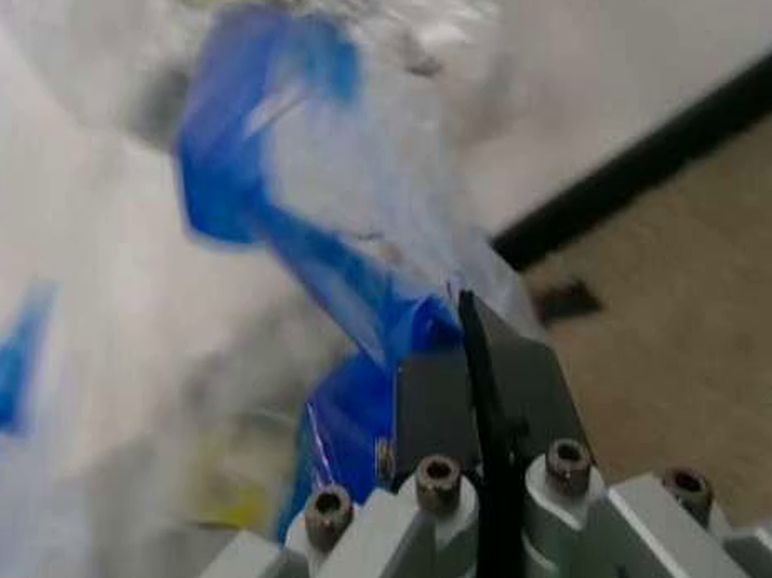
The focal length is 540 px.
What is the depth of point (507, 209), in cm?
55.8
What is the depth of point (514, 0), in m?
0.454
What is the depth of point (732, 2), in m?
0.472
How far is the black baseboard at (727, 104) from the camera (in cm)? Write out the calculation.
Physical size ≈ 4.0 cm
Edge pixels: (718, 91), (742, 127)
Size in the image = √((742 − 718)² + (127 − 91)²) = 43 px
Depth = focal length × physical size / size in the image = 540 × 4.0 / 43 = 50.2 cm
